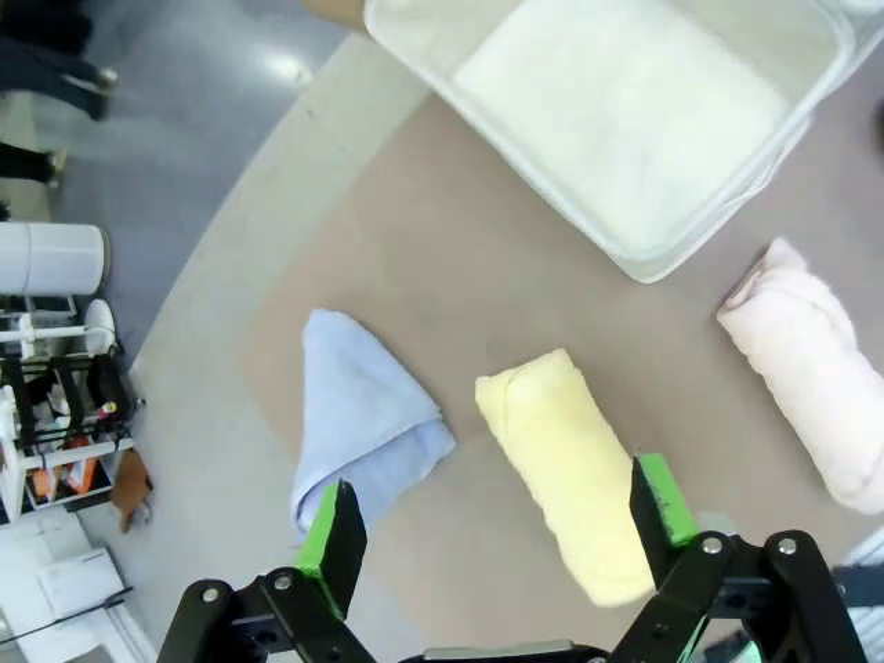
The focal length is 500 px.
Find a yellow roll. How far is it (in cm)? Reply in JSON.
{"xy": [568, 470], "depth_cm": 36.4}
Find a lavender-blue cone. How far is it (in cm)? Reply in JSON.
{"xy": [362, 421], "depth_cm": 39.7}
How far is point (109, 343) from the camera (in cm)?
232.4
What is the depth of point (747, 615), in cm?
8.1
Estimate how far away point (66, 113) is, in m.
2.661
